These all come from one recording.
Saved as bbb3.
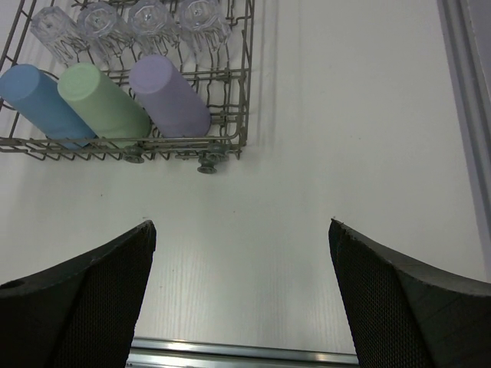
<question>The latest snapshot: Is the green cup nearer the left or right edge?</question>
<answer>left</answer>
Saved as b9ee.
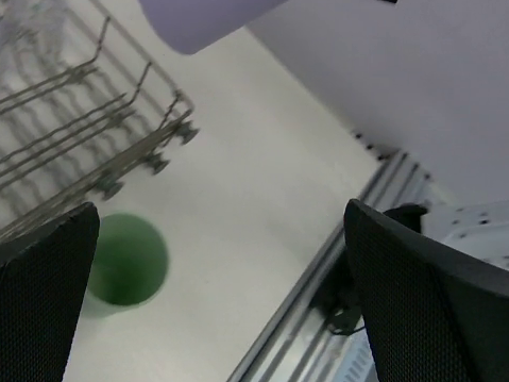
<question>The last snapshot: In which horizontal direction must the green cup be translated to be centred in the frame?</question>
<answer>right</answer>
